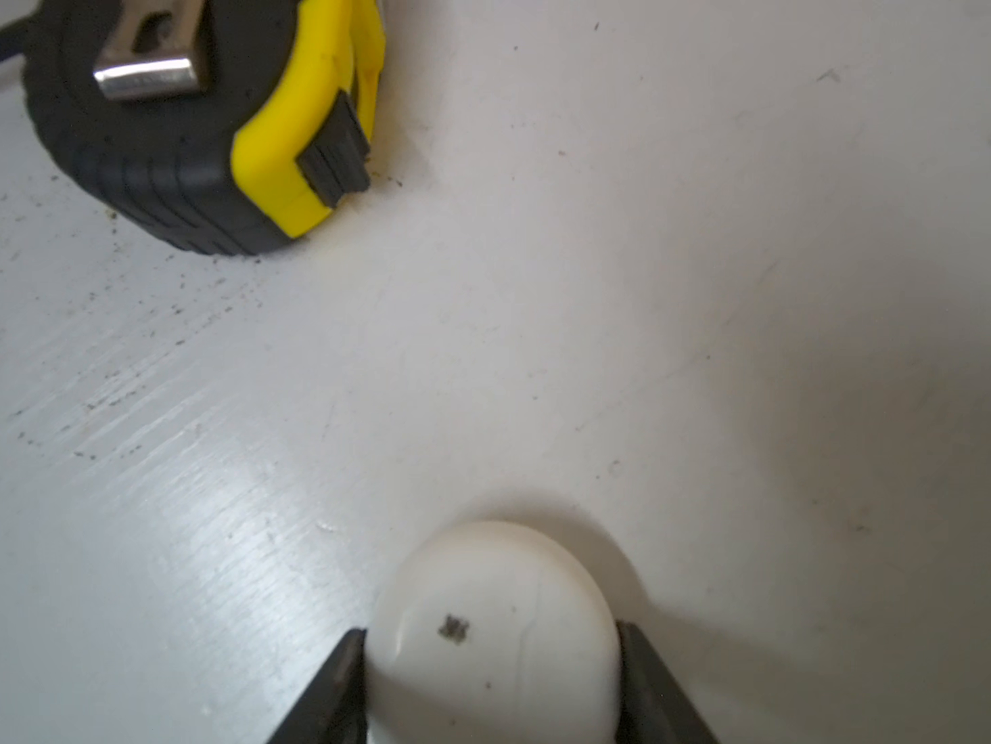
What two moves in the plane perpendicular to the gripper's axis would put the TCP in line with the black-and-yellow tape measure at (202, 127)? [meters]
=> Left: 0.055 m and up: 0.091 m.
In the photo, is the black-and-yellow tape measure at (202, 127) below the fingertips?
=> No.
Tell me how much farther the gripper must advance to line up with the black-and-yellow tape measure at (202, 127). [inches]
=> 1.6 in.
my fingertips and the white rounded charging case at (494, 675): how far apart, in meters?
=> 0.010 m.
